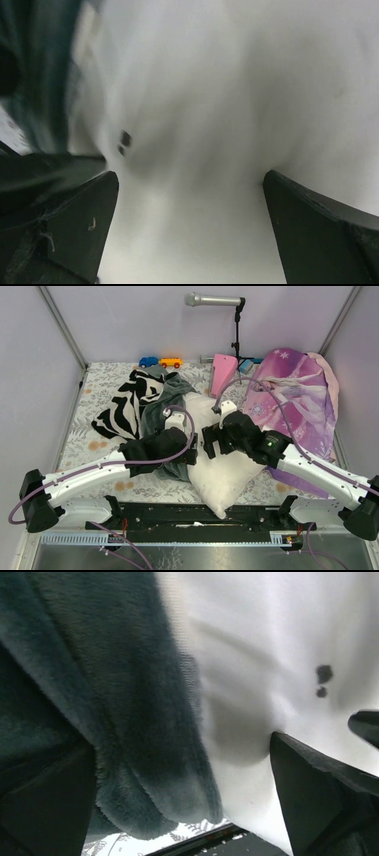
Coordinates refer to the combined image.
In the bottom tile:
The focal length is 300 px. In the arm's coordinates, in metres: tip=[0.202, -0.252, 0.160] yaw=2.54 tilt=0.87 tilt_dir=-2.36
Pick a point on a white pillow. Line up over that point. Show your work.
White pillow: pixel (283, 625)
Spot straight below the gripper: (186, 735)
Gap right in the picture ≈ 0.035 m
Gap up in the picture ≈ 0.051 m
Picture right, in the arm's axes = (cos(yaw), sin(yaw)) = (cos(2.54), sin(2.54)) = (-0.824, 0.566)
Picture up, in the arm's axes = (-sin(yaw), cos(yaw)) = (-0.566, -0.824)
Move = gap right × picture right + gap up × picture up = 0.035 × (-0.824, 0.566) + 0.051 × (-0.566, -0.824) = (-0.058, -0.022) m
New position = tip + move = (0.202, -0.252) + (-0.058, -0.022) = (0.144, -0.274) m
Length of the move = √((-0.058)² + (-0.022)²) = 0.062 m
Lined up before the move (within 0.02 m)? 0.062 ≥ 0.02, so no
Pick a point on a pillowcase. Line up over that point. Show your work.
Pillowcase: pixel (242, 686)
Spot straight below the gripper: (186, 735)
Gap right in the picture ≈ 0.020 m
Gap up in the picture ≈ 0.024 m
Picture right, in the arm's axes = (cos(yaw), sin(yaw)) = (cos(2.54), sin(2.54)) = (-0.824, 0.566)
Picture up, in the arm's axes = (-sin(yaw), cos(yaw)) = (-0.566, -0.824)
Move = gap right × picture right + gap up × picture up = 0.020 × (-0.824, 0.566) + 0.024 × (-0.566, -0.824) = (-0.030, -0.008) m
New position = tip + move = (0.202, -0.252) + (-0.030, -0.008) = (0.172, -0.260) m
Length of the move = √((-0.030)² + (-0.008)²) = 0.031 m
Lined up before the move (within 0.02 m)? 0.031 ≥ 0.02, so no
